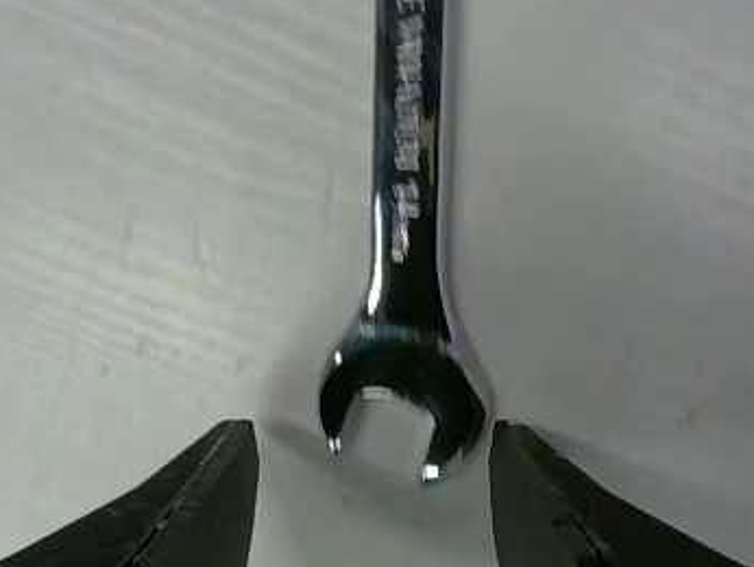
Q1. Sighting down the gripper, is the silver wrench at (412, 129) within 0.02 m of that line?
A1. No

Q2. Estimate how much forward motion is left before the fingertips draw even with the silver wrench at (412, 129). (in meters) Digits only.
A2. 0.030

